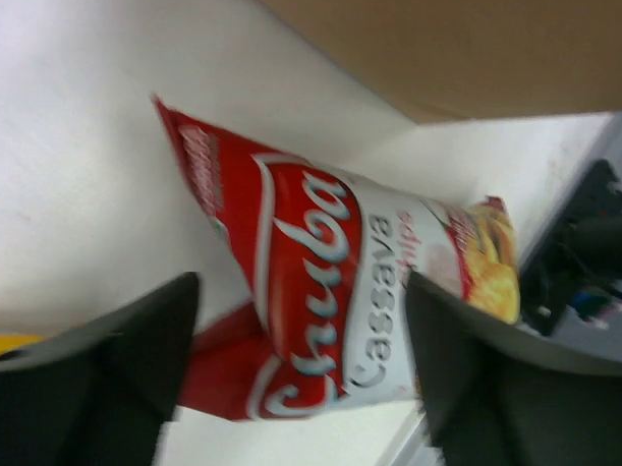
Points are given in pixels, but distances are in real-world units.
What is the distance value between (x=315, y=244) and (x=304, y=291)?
0.019m

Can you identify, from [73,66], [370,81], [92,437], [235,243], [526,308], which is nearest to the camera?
[92,437]

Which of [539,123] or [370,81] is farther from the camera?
[539,123]

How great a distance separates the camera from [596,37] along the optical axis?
0.466 feet

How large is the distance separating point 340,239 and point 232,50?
0.162 m

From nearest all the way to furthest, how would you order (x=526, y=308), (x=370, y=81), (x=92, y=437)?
(x=92, y=437) < (x=370, y=81) < (x=526, y=308)

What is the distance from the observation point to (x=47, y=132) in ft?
0.708

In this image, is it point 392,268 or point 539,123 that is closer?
point 392,268

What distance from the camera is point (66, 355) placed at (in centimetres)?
7.6

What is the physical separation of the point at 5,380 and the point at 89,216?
7.23 inches

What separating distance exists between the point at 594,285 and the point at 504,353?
392 mm

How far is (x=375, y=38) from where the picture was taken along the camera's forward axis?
0.218 meters

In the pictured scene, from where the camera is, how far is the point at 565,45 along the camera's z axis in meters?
0.153

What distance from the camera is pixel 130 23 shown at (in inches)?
9.10

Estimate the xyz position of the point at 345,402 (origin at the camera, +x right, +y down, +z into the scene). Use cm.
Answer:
(1.5, 7.5, 17.4)

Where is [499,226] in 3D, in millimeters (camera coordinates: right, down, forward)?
(124, -4, 256)

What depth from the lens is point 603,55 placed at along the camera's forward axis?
15.0cm

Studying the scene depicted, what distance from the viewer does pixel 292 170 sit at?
0.570 ft

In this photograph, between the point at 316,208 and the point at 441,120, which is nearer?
the point at 316,208

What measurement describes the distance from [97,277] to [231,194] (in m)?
0.123

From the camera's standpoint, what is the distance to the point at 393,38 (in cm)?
20.9

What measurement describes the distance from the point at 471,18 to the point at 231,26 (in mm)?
156

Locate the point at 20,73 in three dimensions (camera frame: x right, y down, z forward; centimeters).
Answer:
(-15.2, -8.4, 21.0)
